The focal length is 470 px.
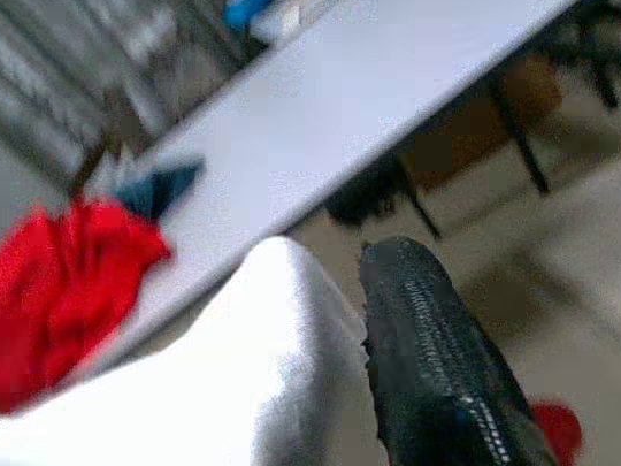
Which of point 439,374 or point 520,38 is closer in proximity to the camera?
point 439,374

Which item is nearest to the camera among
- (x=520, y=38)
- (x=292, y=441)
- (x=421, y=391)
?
(x=421, y=391)

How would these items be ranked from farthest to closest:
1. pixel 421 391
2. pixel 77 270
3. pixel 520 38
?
pixel 77 270
pixel 520 38
pixel 421 391

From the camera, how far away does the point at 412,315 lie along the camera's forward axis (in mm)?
67

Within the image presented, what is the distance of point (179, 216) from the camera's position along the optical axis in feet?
1.75

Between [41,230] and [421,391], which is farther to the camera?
[41,230]

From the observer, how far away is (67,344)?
436 millimetres

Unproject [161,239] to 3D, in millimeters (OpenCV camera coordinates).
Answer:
(-155, 7, 476)

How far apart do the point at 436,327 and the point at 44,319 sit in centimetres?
49.3

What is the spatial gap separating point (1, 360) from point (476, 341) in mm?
498

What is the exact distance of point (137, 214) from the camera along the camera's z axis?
56.5 cm

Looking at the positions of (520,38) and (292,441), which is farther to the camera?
(520,38)

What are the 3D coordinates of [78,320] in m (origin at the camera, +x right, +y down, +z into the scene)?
(-0.223, 0.084, 0.440)

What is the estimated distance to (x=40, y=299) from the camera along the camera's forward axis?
1.551 ft

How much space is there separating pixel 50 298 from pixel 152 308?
0.15 metres

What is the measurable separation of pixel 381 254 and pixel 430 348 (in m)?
0.02

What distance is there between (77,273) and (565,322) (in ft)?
2.88

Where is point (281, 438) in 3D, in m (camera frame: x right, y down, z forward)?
(-0.005, 0.035, 0.080)

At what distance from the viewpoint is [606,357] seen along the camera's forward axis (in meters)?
0.84

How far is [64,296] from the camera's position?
1.567 feet

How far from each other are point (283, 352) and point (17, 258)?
1.732 feet

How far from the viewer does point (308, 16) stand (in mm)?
901

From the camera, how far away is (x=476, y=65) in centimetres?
35.7
